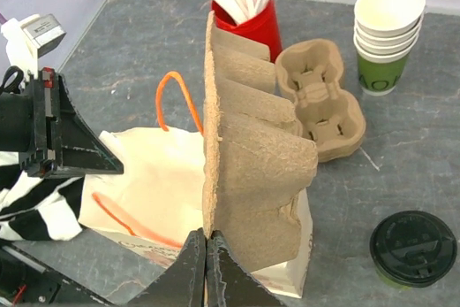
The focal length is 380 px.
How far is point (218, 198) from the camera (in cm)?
13.3
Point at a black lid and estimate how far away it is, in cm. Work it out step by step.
Position in the image: (414, 242)
Edges: (401, 283), (424, 212)
Size in pixels = √((424 - 401)² + (283 - 212)²) = 75 px
Physical size ≈ 8.7 cm
Depth = focal length · physical size / size in pixels = 380 · 8.7 / 75 = 44.1 cm
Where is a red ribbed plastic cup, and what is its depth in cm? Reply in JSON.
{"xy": [258, 29], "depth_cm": 61.8}
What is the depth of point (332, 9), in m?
0.755
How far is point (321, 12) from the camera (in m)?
0.759
